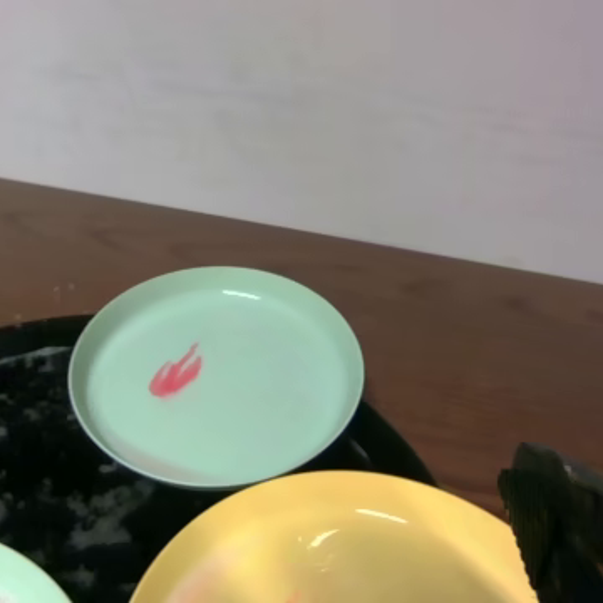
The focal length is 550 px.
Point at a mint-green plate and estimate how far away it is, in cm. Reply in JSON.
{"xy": [218, 374], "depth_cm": 36.0}
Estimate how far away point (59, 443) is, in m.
0.319
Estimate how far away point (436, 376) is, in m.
0.407
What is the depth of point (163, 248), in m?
0.561
